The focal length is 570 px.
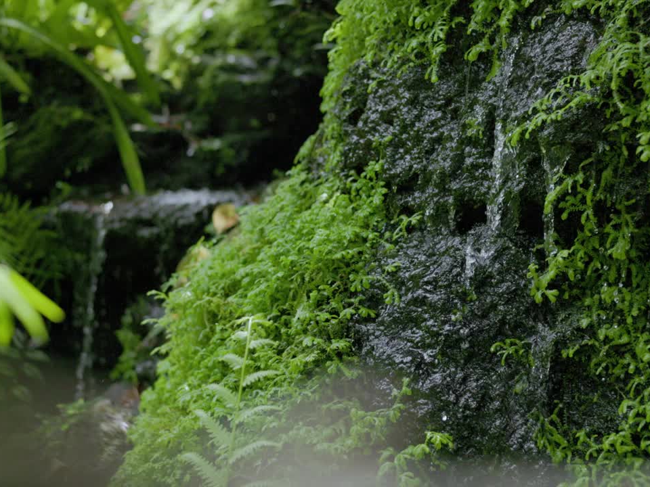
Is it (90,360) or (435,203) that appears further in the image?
(90,360)

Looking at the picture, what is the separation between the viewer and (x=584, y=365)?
6.23 ft

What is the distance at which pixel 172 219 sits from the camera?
4370mm

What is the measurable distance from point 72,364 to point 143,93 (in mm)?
2499

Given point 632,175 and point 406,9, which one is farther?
point 406,9

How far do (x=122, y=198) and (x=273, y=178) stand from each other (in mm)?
1303

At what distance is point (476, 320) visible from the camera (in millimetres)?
2038

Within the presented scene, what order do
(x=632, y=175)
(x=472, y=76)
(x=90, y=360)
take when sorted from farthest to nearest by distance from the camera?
(x=90, y=360) > (x=472, y=76) > (x=632, y=175)

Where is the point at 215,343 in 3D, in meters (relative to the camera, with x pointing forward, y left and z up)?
(2.47, 0.48, -0.44)

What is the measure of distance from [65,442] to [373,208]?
251cm

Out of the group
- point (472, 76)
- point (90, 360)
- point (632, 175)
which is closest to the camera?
point (632, 175)

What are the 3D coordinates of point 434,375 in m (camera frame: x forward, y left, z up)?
(2.02, -0.39, -0.47)

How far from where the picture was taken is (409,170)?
2349mm

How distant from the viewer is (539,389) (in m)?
1.89

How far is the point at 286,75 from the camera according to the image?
16.2ft

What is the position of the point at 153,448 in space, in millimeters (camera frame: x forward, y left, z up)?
(2433, 740, -886)

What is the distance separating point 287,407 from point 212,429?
27 cm

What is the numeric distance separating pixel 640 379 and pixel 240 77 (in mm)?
4119

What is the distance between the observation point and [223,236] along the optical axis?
3.21 metres

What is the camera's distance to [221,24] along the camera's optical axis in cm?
523

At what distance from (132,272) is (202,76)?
1966 millimetres

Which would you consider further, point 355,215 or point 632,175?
point 355,215

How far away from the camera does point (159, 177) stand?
16.9 feet
